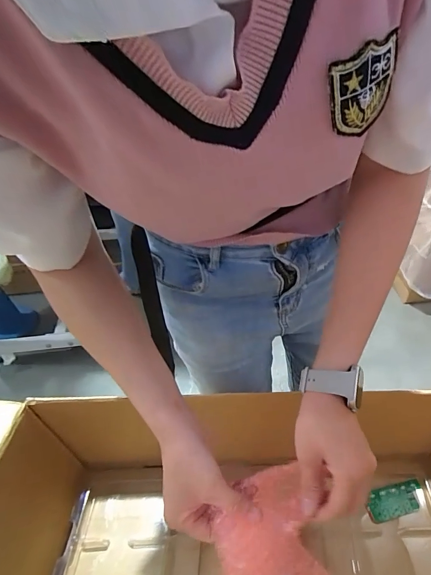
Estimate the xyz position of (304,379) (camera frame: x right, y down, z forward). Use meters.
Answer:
(0.083, 0.088, 0.294)

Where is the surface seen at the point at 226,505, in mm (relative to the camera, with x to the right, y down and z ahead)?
(9, 195, 269)

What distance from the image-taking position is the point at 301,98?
210mm

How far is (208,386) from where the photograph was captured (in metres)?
0.538

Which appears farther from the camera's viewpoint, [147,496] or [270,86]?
[147,496]

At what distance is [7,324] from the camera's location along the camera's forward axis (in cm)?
150.7

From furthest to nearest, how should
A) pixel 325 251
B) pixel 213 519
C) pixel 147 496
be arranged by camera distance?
pixel 147 496 > pixel 325 251 > pixel 213 519

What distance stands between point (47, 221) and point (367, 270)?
26.8 cm

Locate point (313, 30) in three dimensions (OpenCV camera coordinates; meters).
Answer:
(0.051, -0.118, 0.191)

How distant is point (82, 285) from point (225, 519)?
0.260 metres

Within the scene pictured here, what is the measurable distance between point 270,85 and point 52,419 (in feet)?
1.809

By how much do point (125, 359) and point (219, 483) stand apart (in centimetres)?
15.5

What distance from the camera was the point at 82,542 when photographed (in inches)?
21.20

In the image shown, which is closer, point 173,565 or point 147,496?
point 173,565

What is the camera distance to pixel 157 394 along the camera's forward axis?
336 mm

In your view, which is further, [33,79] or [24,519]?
[24,519]

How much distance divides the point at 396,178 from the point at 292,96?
0.484 ft

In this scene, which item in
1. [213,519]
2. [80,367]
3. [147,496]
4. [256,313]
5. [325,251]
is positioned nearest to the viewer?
[213,519]

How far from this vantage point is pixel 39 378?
1.300 m

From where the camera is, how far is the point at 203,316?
472 mm

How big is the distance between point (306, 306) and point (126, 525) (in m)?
0.493

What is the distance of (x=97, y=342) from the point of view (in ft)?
1.197

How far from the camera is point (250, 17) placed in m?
0.180
